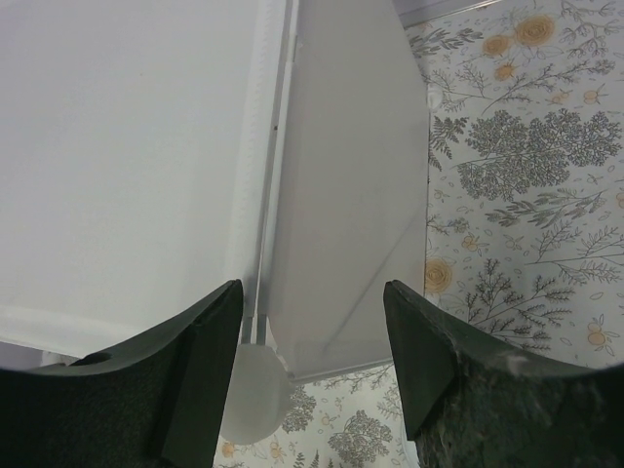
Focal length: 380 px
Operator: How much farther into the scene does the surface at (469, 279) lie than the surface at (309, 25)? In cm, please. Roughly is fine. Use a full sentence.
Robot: From the camera, the surface at (469, 279) is more distant than the surface at (309, 25) by 22 cm.
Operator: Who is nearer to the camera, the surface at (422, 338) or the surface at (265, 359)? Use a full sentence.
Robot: Of the surface at (422, 338) and the surface at (265, 359), the shallower in depth is the surface at (422, 338).
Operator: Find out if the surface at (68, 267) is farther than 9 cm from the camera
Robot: yes
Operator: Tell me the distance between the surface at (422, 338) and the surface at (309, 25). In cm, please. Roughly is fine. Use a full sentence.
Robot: The distance of the surface at (422, 338) from the surface at (309, 25) is about 16 cm.
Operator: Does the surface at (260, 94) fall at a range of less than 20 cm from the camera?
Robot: yes
